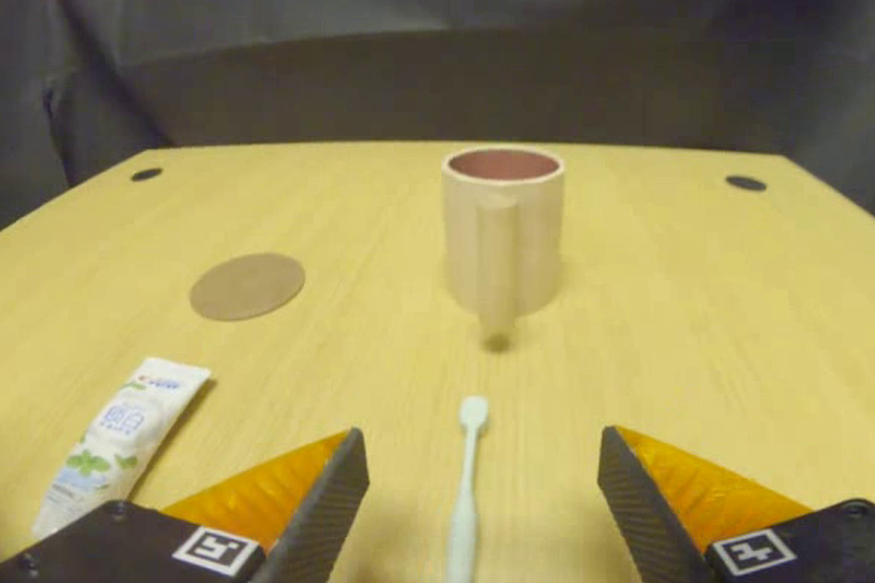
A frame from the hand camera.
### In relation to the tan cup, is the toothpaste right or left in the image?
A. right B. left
B.

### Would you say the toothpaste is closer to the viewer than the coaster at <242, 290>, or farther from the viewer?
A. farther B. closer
B.

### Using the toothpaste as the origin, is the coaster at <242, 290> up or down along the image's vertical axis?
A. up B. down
A.

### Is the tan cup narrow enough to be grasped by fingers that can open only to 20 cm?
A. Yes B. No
A.

